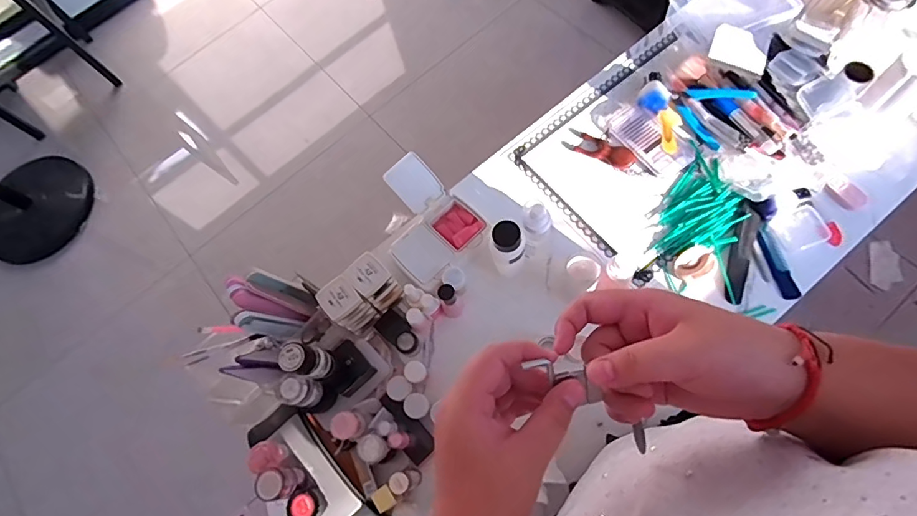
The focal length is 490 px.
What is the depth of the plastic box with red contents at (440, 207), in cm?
72.1
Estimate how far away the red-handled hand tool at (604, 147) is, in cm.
75.3
